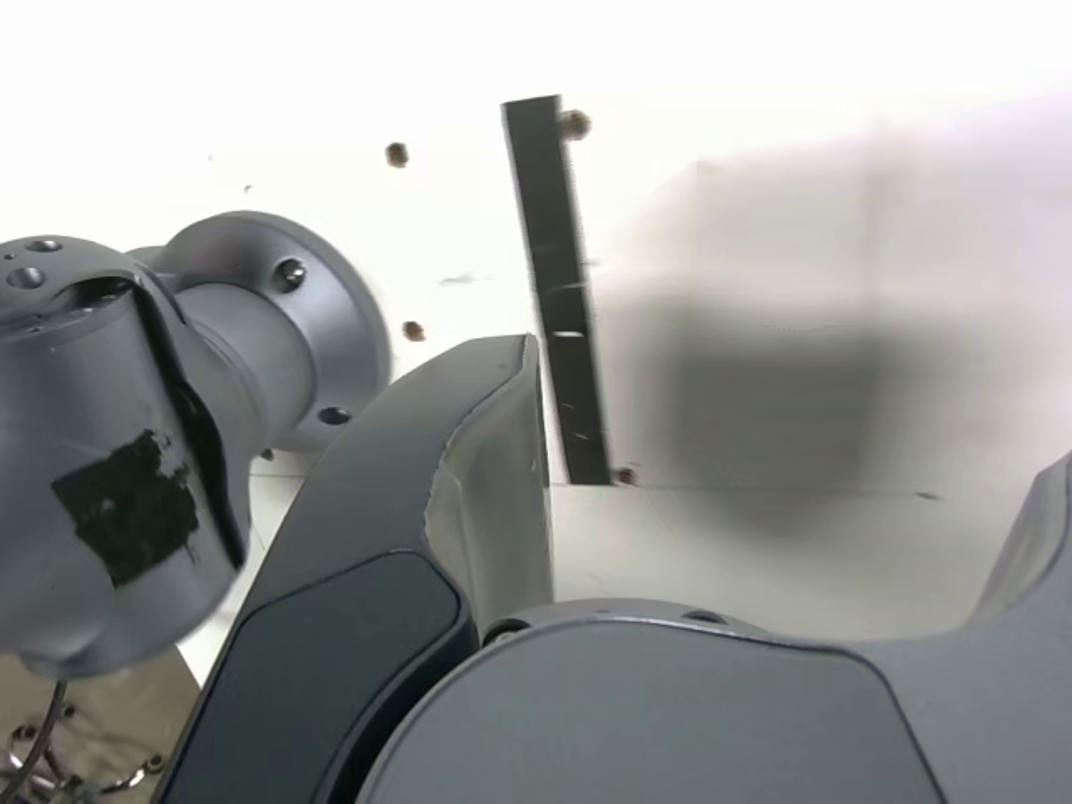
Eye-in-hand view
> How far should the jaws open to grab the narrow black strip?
1.8 cm
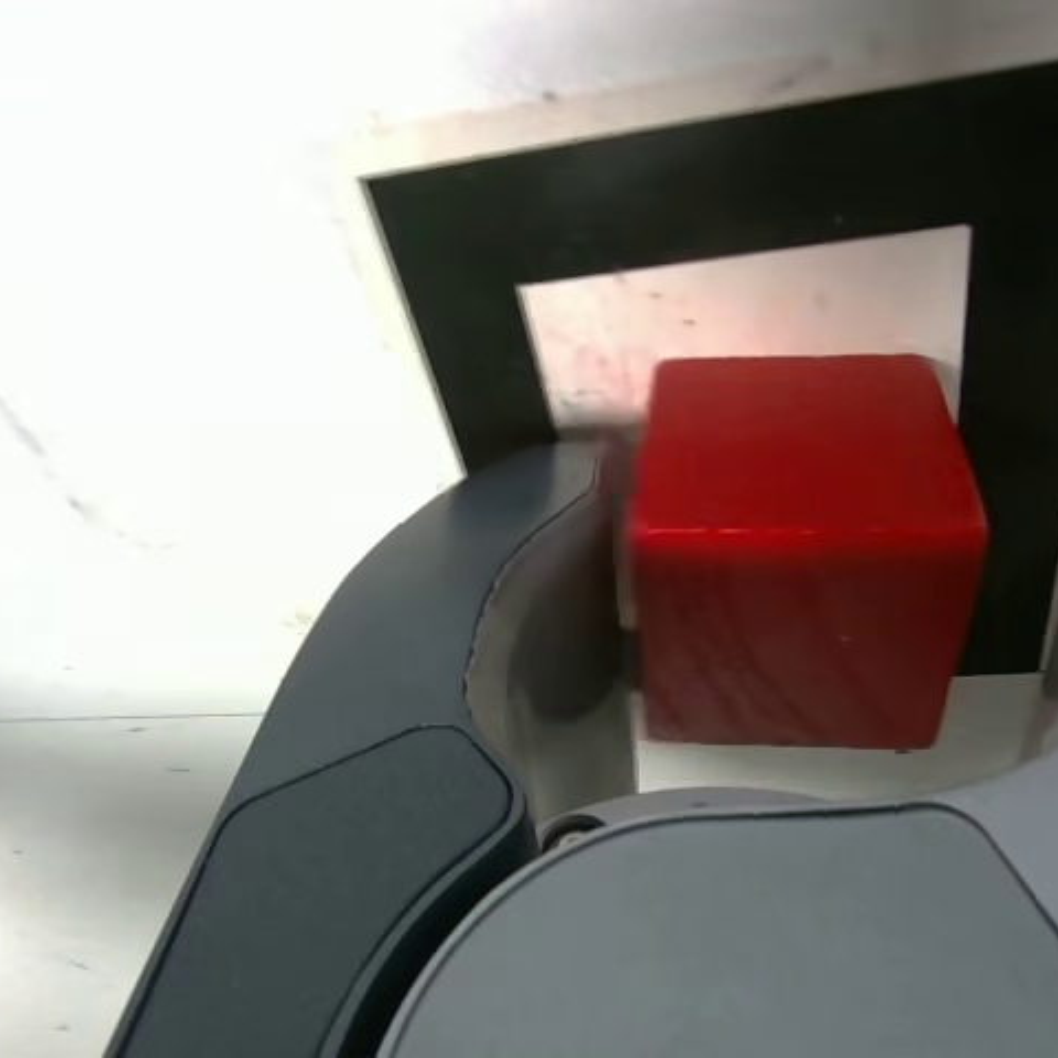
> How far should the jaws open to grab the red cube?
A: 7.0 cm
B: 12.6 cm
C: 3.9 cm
C
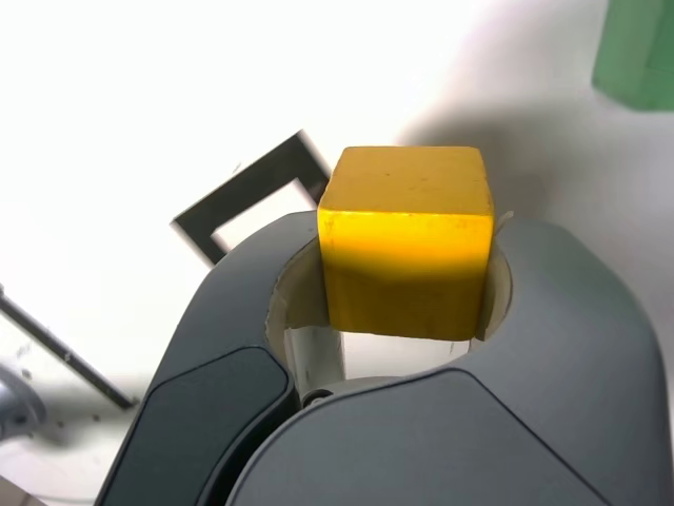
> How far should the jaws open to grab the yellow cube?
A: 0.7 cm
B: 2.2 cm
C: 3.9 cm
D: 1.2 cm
C
